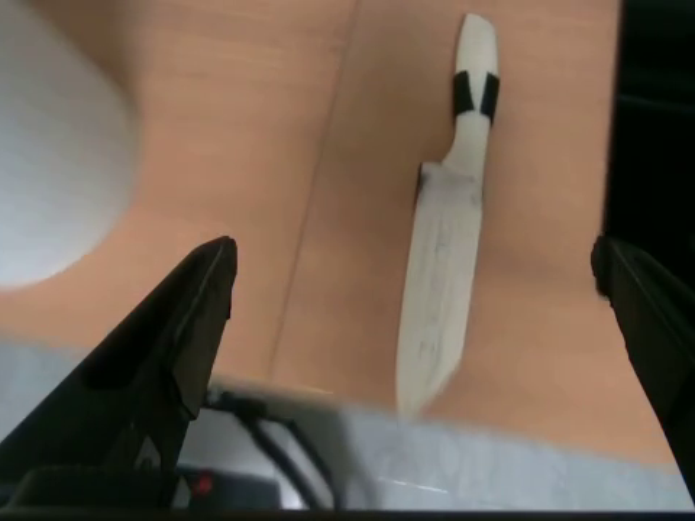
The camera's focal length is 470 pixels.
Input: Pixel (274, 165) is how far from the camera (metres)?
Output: Approx. 0.347 m.
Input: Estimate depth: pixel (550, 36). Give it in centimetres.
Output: Approx. 36.4 cm.
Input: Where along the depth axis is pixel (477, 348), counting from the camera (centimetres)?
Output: Approx. 30.1 cm.
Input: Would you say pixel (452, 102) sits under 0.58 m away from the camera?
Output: Yes.
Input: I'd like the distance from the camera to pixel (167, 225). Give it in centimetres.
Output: Approx. 33.8 cm.
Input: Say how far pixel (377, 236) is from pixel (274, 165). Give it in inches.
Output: Approx. 3.6 in.
